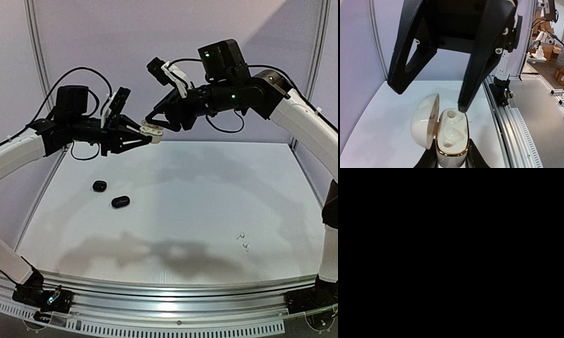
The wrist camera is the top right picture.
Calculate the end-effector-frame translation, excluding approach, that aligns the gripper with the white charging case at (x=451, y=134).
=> I'd say 0.0 cm to the right and 2.6 cm up.
